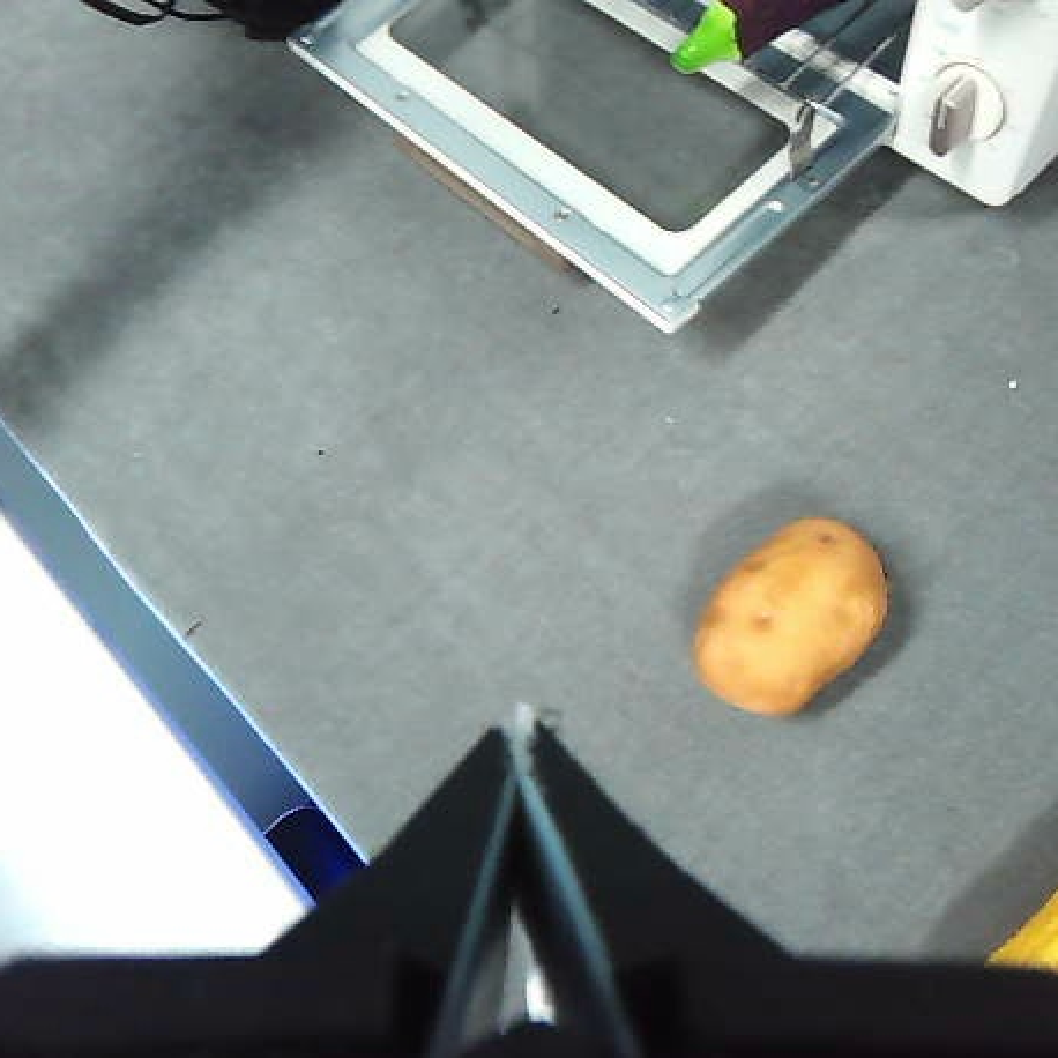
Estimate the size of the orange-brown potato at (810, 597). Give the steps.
Actual span ≈ 9.0 cm
Opposite edges: (716, 692), (868, 540)
Span in pixels = √((868 - 716)² + (692 - 540)²) = 215 px
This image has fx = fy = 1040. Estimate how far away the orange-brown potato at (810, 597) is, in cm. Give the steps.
Distance = focal length · actual span / span in pixels = 1040 · 9.0 / 215 = 43.5 cm
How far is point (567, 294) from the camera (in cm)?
55.6
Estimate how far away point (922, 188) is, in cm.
54.4
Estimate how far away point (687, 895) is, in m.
0.089
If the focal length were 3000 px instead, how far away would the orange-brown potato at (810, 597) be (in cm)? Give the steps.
Distance = focal length · actual span / span in pixels = 3000 · 9.0 / 215 = 125.6 cm
